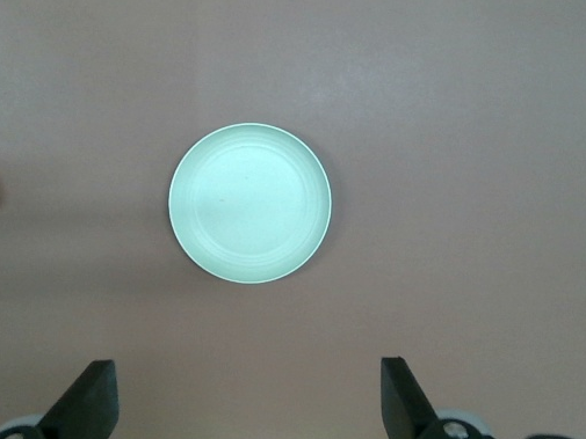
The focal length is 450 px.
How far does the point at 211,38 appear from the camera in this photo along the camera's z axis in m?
0.60

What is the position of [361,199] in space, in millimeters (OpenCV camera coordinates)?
(99, -29, 654)

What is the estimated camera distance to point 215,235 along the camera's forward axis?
642mm

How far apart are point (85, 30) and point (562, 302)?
2.631ft

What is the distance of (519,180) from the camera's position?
661 millimetres

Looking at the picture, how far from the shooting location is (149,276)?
0.66 m

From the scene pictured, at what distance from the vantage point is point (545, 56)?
2.064ft

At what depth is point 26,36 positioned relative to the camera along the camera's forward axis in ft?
1.92

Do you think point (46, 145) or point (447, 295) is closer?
point (46, 145)

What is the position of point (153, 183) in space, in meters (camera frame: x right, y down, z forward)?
(-0.198, -0.051, 0.632)

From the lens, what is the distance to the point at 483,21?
0.61m

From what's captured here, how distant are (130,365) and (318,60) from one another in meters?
0.53

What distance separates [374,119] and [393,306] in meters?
0.28

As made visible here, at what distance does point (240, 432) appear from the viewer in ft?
2.34

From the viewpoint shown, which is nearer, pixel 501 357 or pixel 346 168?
pixel 346 168

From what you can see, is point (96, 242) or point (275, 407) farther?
point (275, 407)

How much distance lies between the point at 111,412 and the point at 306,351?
22.47 inches

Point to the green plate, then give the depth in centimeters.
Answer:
(250,204), 63.9 centimeters
